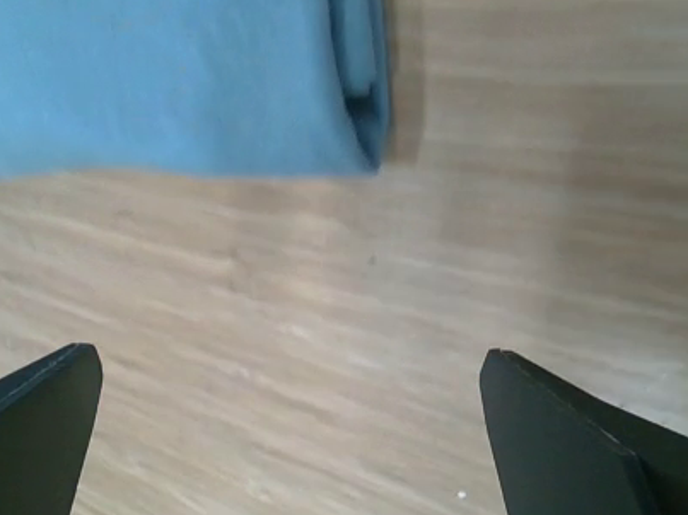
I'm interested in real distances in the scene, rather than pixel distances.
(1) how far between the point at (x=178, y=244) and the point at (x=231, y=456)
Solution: 8.7 cm
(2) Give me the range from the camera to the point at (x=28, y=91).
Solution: 21.9 cm
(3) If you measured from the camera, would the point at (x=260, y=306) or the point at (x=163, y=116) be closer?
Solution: The point at (x=163, y=116)
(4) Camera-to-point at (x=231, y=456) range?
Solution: 26.3 cm
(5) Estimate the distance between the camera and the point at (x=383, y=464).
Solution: 22.2 cm
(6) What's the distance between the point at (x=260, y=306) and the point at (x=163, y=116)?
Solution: 7.3 cm
